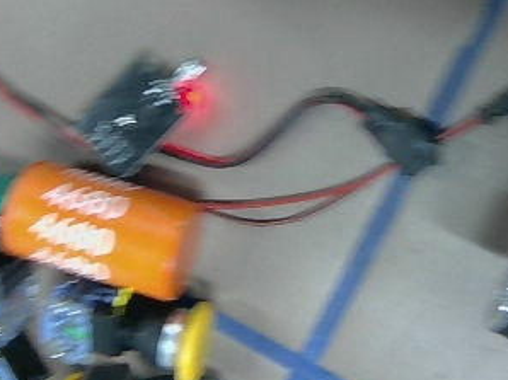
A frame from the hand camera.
the orange cylinder located at (106, 229) how wide
(Unit: cm) No need to be exact. Answer: roughly 5 centimetres
Could you tell me how long the orange cylinder located at (106, 229) is in the real world? (Unit: cm) No need to be exact. Answer: roughly 9 centimetres
Estimate the distance from the camera to the orange cylinder located at (106, 229). (Unit: cm) No need to be exact. Answer: roughly 35 centimetres
